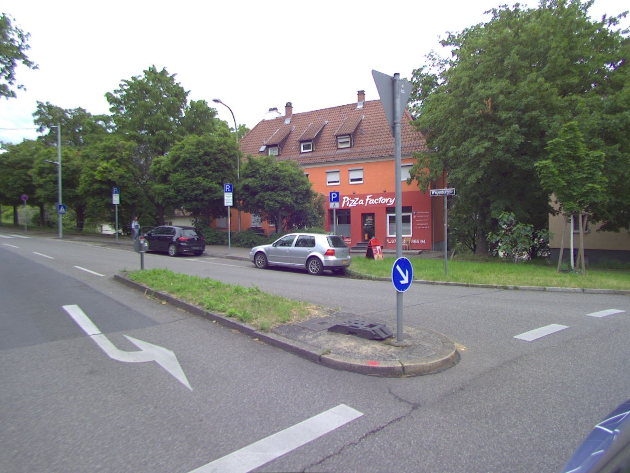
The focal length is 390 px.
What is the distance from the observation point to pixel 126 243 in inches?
936

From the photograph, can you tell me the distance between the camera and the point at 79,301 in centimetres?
738

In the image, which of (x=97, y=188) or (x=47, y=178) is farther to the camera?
(x=47, y=178)

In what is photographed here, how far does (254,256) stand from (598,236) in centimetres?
2628

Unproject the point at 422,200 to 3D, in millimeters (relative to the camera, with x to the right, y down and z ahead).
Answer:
(7038, -2311, 26064)

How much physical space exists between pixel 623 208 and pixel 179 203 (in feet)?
95.8

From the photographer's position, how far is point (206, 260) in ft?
56.2

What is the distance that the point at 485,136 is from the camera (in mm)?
19029

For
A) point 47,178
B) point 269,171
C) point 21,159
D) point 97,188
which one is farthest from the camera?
point 21,159

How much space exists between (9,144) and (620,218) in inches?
1690

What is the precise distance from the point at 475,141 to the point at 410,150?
24.3 ft

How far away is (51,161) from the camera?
2699 centimetres

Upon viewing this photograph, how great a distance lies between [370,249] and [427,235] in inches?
367

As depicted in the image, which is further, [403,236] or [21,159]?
[21,159]

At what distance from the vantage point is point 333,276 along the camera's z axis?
1269cm

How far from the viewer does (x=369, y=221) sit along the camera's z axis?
32480mm

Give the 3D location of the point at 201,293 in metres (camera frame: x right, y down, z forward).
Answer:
(-2.24, 1.08, 7.61)

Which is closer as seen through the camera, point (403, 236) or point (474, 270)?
point (474, 270)

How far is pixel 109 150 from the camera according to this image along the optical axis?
24.9 metres

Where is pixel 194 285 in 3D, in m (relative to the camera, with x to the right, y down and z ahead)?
(-2.57, 1.00, 8.24)

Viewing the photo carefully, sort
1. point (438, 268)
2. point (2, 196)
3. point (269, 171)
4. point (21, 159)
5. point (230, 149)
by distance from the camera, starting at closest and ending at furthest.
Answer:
point (438, 268)
point (269, 171)
point (230, 149)
point (21, 159)
point (2, 196)

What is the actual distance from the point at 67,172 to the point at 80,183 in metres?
1.66

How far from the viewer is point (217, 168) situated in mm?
22999
